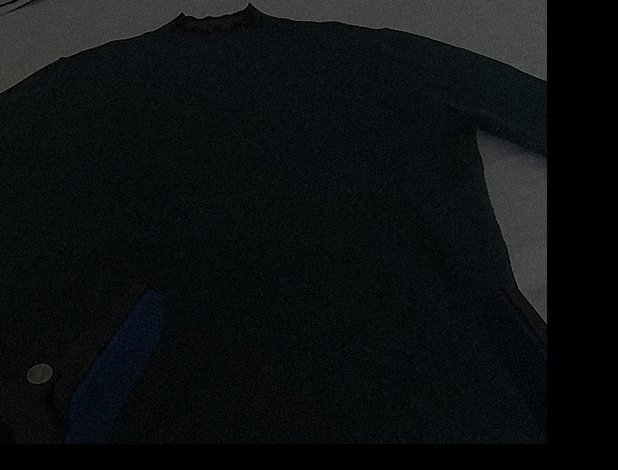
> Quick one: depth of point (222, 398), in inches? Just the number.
8.5
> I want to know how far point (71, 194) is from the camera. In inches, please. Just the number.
12.2
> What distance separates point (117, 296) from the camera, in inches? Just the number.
10.0
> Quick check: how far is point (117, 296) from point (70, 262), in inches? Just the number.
2.1
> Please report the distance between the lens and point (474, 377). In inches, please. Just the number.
8.0
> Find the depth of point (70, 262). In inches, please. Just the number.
10.7
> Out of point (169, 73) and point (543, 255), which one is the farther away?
point (169, 73)
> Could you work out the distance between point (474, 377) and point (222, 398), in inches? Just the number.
5.8
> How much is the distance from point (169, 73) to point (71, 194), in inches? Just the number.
6.7
